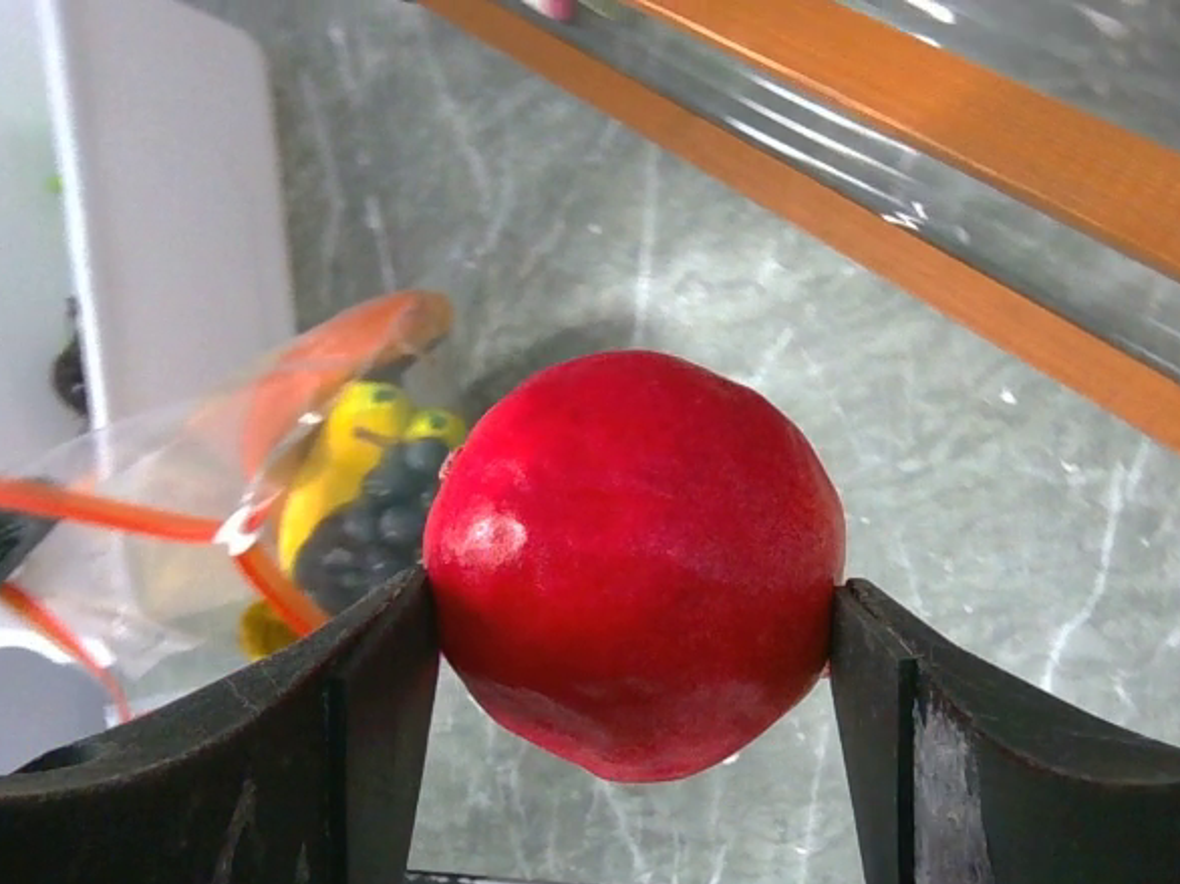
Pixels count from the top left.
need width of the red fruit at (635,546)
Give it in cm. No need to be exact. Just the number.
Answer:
7
